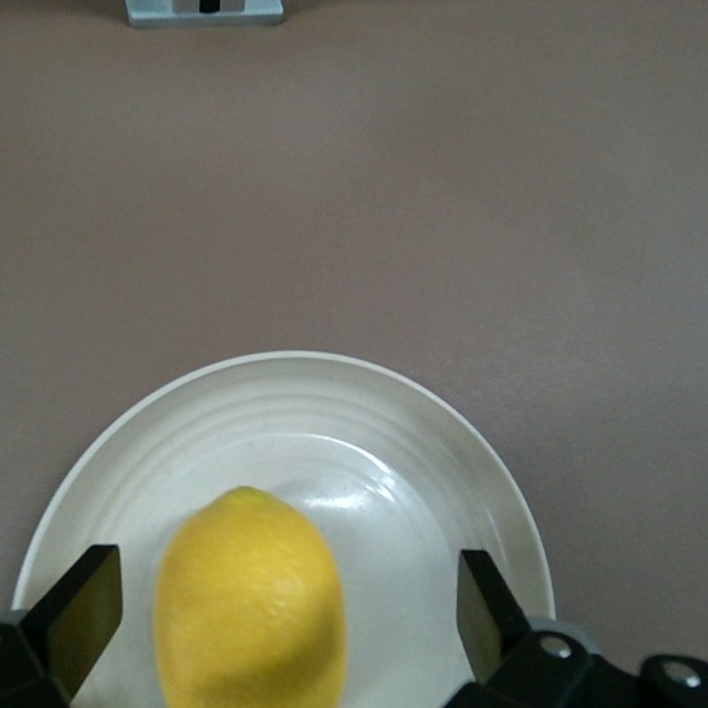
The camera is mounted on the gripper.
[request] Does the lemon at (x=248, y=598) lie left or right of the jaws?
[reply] left
